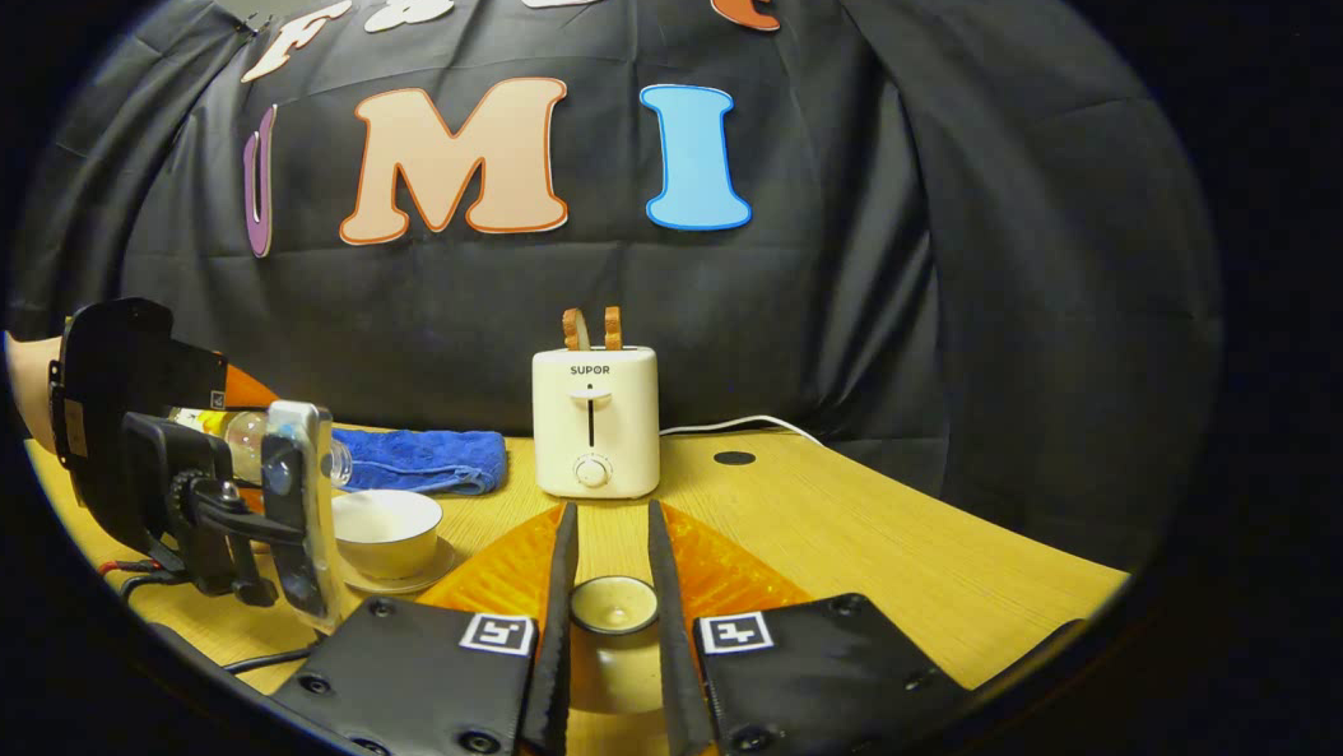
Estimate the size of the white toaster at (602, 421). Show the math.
True span ~ 12.8 cm
Endpoints: (532, 424), (657, 420)
Apparent span = sqrt((657 - 532)**2 + (424 - 420)**2) = 125 px
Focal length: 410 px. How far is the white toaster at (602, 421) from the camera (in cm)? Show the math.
Depth = focal length * true span / apparent span = 410 * 12.8 / 125 = 42.0 cm
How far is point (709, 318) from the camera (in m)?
0.622
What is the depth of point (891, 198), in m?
0.574
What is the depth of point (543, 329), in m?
0.624
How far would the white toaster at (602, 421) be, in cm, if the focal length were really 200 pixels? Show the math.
Depth = focal length * true span / apparent span = 200 * 12.8 / 125 = 20.5 cm
